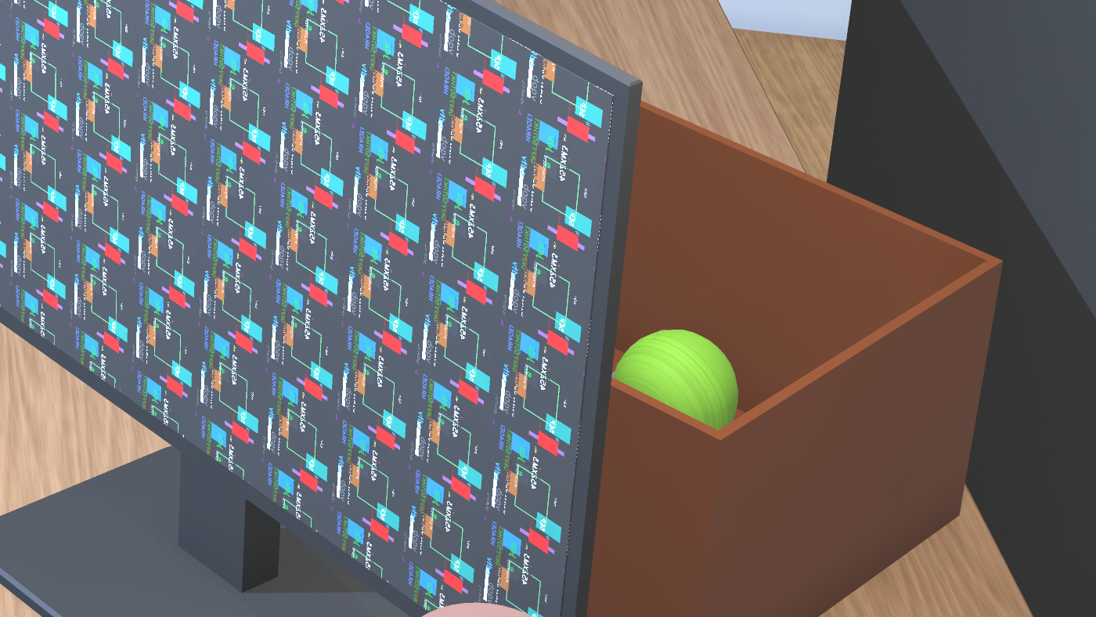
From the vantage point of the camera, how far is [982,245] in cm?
268.8

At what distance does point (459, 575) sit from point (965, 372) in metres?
0.375

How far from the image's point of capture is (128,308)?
1790mm

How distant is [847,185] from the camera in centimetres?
305.0

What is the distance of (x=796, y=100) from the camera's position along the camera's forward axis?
4.414 meters

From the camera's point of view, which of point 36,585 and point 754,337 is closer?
point 36,585

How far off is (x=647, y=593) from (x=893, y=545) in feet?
0.649

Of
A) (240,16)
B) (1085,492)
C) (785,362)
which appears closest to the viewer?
(240,16)

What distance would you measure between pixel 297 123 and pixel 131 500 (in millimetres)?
337

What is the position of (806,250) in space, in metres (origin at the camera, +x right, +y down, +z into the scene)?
(0.149, -0.033, 1.944)

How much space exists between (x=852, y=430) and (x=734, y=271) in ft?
0.701

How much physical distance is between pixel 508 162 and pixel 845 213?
0.438 m

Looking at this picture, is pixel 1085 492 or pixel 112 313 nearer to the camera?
pixel 112 313

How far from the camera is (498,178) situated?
1529mm

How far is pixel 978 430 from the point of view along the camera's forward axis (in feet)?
8.892

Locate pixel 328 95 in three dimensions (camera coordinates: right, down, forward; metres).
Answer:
(-0.104, -0.101, 1.603)

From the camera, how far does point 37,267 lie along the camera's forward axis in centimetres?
184.6

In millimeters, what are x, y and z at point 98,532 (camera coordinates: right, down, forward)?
(-246, 123, 1851)

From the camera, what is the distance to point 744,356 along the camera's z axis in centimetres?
200.6

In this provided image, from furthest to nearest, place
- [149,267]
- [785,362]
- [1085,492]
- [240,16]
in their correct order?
[1085,492] → [785,362] → [149,267] → [240,16]

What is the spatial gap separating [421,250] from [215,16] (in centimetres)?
16.7

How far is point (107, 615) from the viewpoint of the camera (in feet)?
5.862

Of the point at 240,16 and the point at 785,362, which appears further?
the point at 785,362
